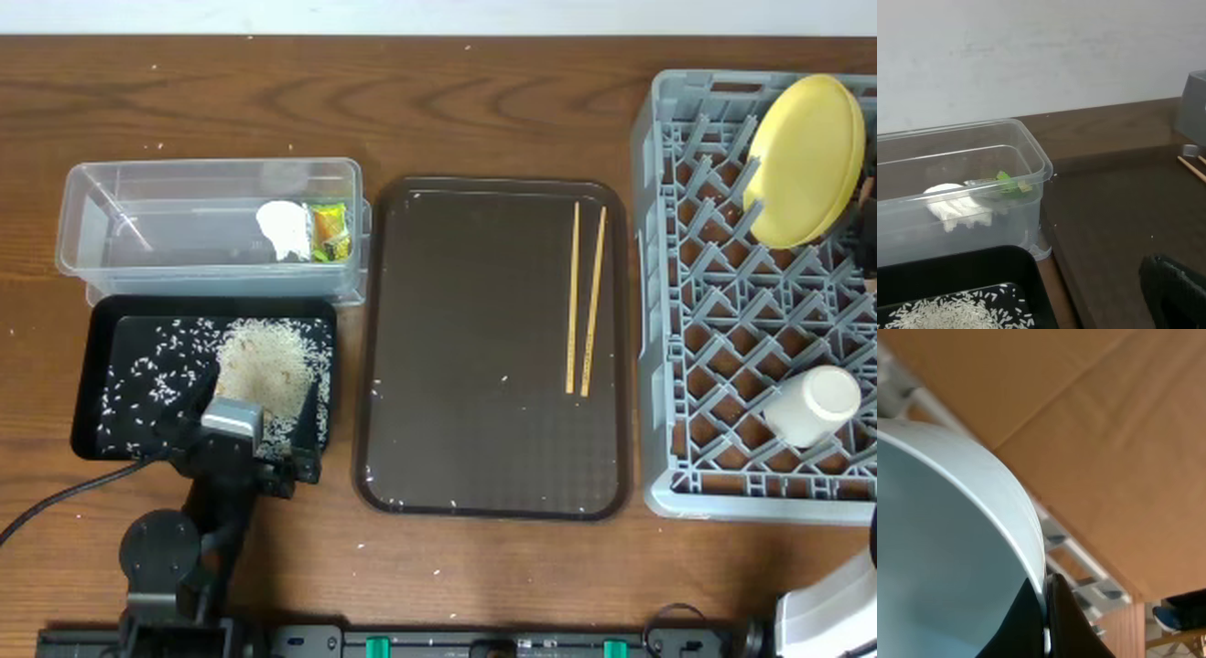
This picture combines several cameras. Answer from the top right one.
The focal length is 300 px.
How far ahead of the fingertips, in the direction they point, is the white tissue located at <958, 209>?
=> 14.4 cm
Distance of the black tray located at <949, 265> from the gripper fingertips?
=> 18.1 cm
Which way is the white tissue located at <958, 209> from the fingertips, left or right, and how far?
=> Left by 4.1 cm
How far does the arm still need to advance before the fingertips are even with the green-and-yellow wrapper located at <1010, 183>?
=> 15.1 cm
